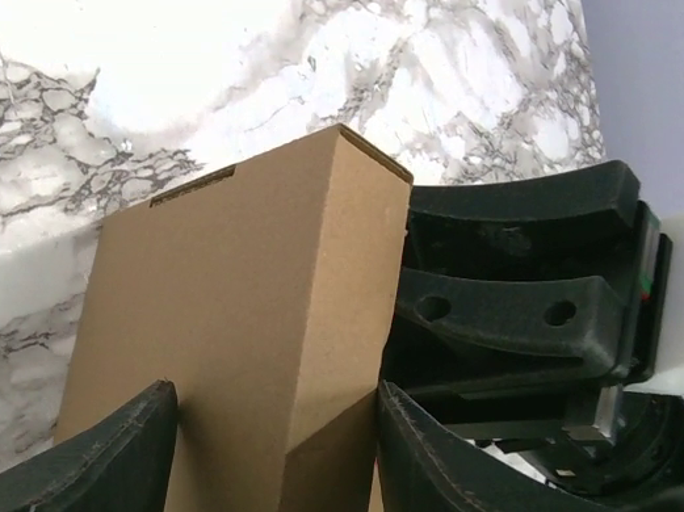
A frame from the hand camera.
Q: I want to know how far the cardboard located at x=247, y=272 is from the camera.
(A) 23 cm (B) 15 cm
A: (B) 15 cm
